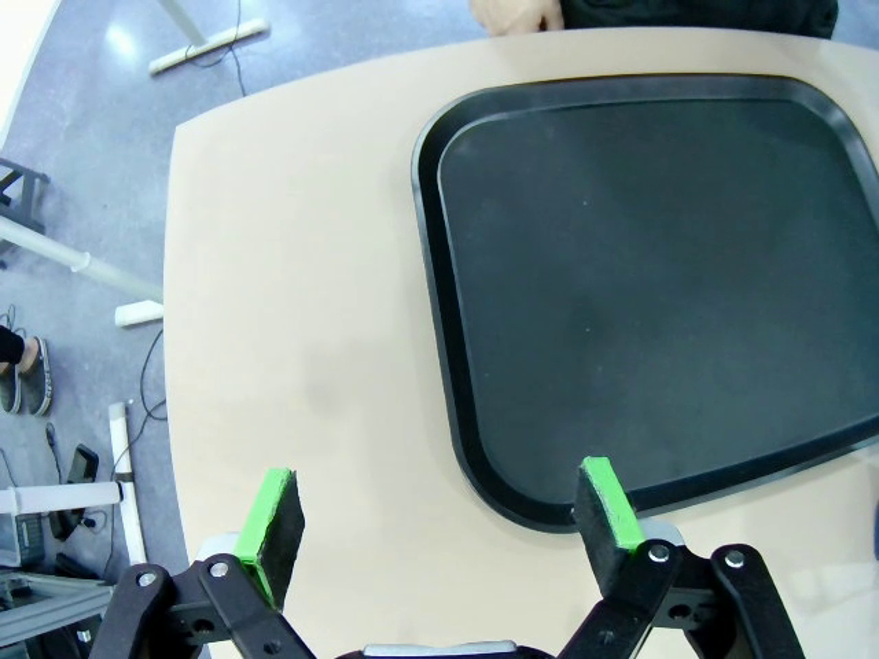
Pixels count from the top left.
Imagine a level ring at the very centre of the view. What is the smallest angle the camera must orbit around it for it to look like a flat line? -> 77 deg
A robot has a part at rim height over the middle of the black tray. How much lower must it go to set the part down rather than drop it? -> 0.4 inches
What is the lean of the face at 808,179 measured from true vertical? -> 90 deg
